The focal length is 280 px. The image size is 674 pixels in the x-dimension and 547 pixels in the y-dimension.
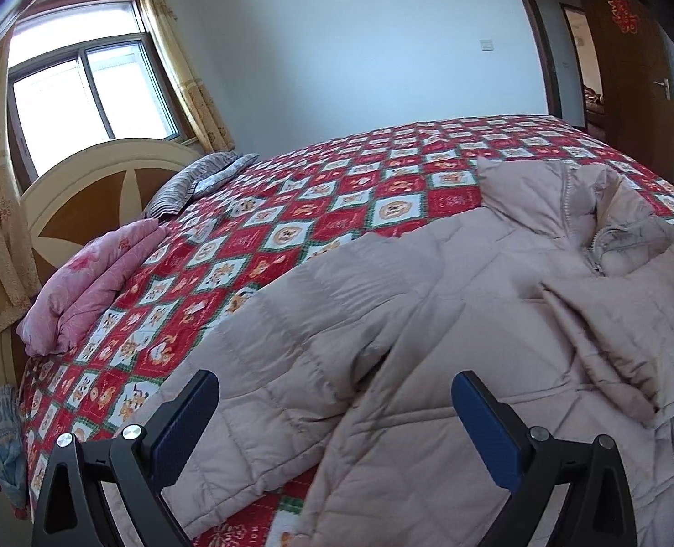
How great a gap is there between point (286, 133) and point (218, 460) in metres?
2.27

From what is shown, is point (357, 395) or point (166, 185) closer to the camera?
point (357, 395)

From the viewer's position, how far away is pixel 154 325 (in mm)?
365

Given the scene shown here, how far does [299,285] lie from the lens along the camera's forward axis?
23.8cm

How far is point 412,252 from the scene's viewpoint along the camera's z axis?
0.25m

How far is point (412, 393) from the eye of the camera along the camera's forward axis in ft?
0.47

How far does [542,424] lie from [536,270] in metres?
0.15

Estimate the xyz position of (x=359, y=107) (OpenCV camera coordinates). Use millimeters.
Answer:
(169, -1227, 1811)

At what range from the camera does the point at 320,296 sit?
0.23m

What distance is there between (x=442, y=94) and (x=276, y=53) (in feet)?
4.12

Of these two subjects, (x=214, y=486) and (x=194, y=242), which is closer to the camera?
(x=214, y=486)

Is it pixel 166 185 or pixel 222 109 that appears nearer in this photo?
pixel 166 185

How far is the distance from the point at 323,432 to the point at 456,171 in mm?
494

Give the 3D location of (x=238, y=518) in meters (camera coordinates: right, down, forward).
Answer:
(-0.070, 0.172, 0.133)

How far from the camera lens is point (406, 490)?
101 millimetres

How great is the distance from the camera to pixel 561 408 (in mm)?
96

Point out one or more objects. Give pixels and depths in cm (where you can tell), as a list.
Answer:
- striped pillow (175,189): 103.6 cm
- window (85,96)
- collar (559,201): 22.0 cm
- pink blanket (89,287)
- headboard (99,191)

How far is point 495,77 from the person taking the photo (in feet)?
4.68
